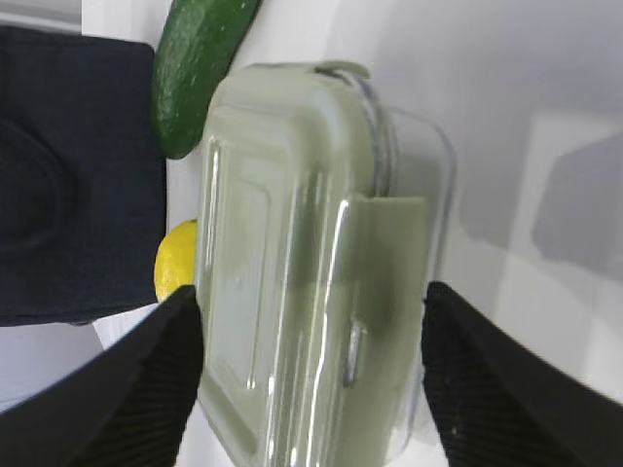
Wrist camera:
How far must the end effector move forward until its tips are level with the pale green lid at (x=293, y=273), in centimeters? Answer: 0.7 cm along the approach axis.
